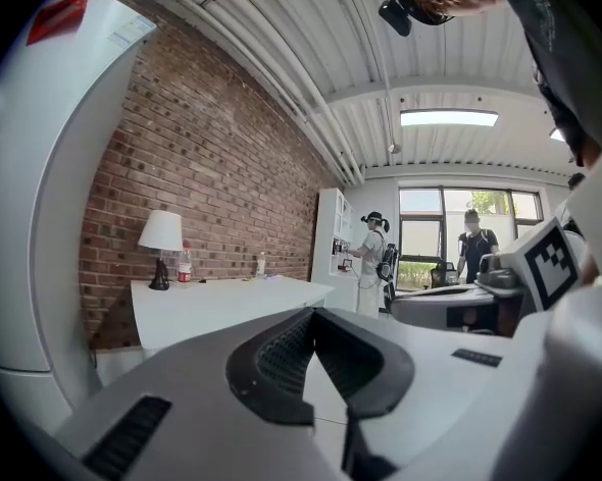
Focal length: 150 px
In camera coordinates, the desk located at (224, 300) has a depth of 65.1 centimetres.
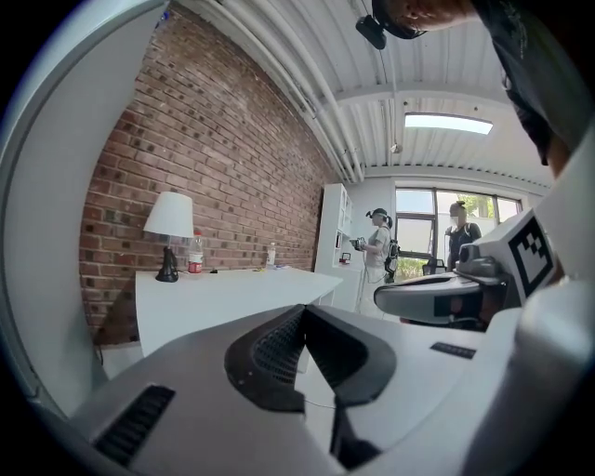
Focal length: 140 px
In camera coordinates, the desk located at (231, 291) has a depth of 52.7 centimetres.
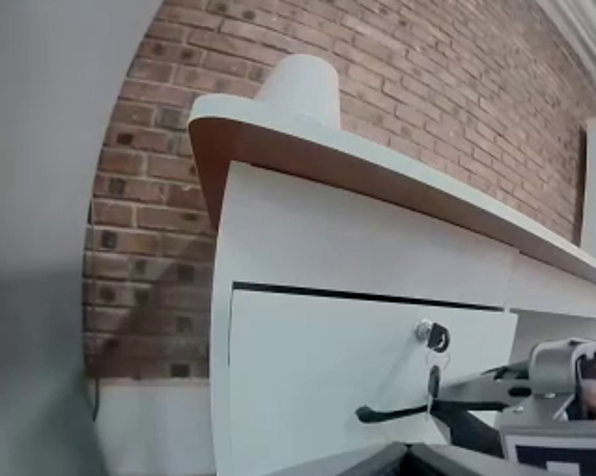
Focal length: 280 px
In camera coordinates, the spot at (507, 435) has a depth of 8.0 centimetres.
